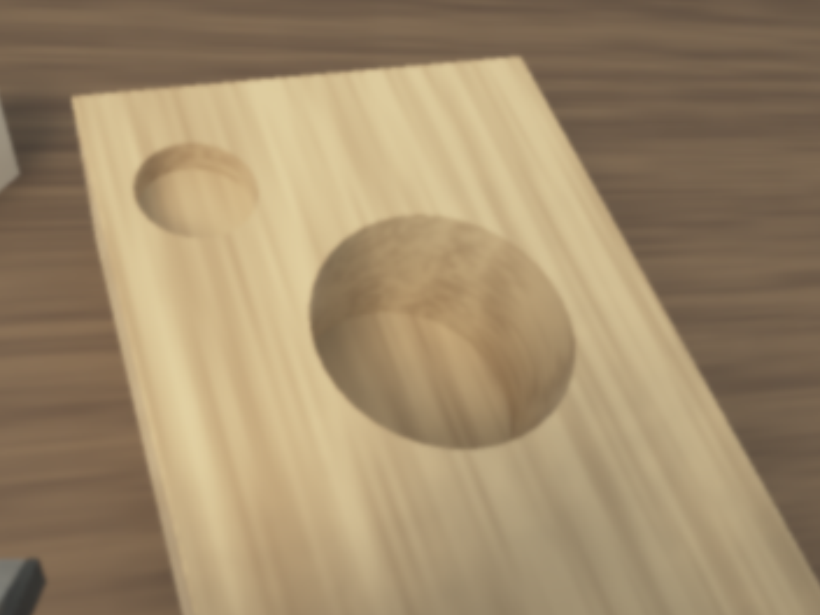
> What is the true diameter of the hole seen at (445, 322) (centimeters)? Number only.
5.5
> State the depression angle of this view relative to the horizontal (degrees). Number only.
54
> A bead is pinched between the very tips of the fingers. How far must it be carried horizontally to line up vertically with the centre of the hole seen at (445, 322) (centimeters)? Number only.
5.9
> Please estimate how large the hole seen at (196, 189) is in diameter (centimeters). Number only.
2.5
